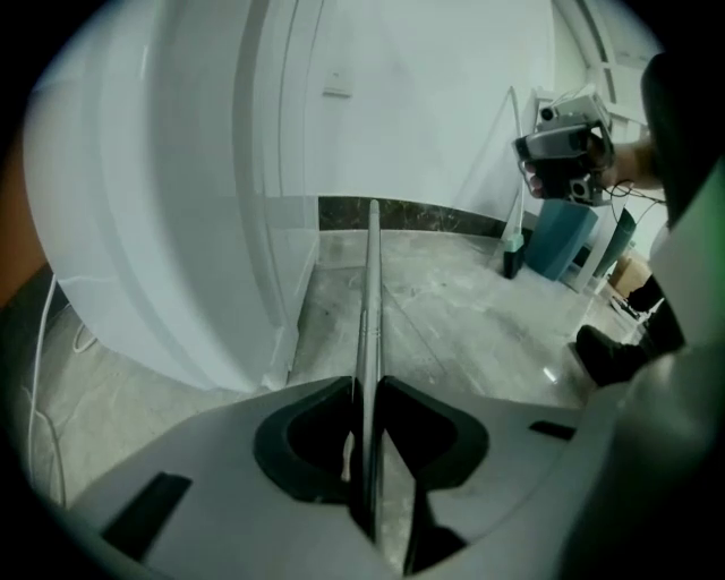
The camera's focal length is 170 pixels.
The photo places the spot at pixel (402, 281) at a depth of 301 mm.
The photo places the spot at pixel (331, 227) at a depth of 456 mm.
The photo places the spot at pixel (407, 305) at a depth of 252 mm.
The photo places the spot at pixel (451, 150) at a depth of 409 mm.
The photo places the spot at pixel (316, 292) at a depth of 253 mm.
